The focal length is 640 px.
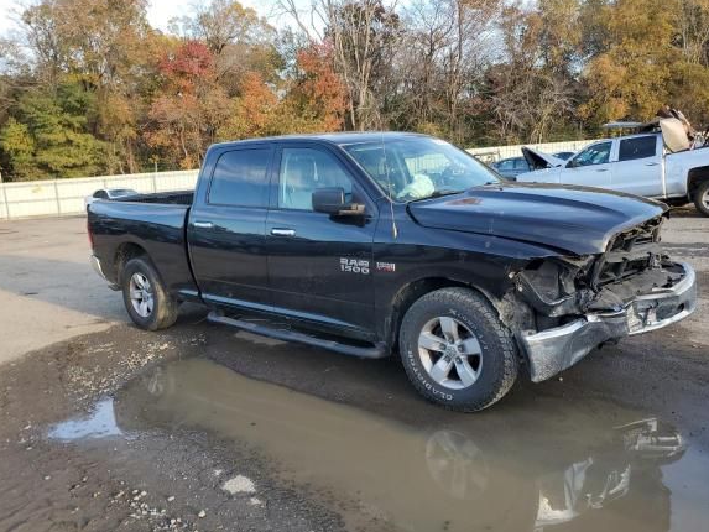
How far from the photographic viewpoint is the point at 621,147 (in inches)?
503

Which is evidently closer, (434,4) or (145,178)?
(145,178)

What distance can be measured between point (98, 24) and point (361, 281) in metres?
38.6

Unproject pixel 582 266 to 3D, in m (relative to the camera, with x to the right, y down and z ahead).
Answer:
(1.43, 0.00, 4.00)

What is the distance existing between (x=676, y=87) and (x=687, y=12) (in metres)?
8.42

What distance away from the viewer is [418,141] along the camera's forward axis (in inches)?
217

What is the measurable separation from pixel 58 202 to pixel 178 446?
1140 inches

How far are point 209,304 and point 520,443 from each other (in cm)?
340

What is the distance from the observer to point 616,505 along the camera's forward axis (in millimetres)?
3201

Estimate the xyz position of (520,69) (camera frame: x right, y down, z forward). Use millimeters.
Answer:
(10893, -12884, 41940)

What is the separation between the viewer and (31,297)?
9260 millimetres

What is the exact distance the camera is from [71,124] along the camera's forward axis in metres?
37.1

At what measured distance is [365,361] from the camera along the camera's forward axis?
5.57m

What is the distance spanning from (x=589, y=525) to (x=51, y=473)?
3.11 metres

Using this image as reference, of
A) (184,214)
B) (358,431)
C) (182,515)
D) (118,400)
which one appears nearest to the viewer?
(182,515)

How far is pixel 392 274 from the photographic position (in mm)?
4481

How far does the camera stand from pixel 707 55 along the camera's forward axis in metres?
51.2

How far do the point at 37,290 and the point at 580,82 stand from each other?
41.3 m

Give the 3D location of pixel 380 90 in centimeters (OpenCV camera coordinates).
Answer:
(163, -1099, 4023)

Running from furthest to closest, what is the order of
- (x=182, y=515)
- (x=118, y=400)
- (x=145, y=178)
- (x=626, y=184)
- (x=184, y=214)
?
(x=145, y=178)
(x=626, y=184)
(x=184, y=214)
(x=118, y=400)
(x=182, y=515)

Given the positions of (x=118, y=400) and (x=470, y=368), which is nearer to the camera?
(x=470, y=368)

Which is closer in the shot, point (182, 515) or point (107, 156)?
point (182, 515)

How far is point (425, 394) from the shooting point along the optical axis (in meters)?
4.45
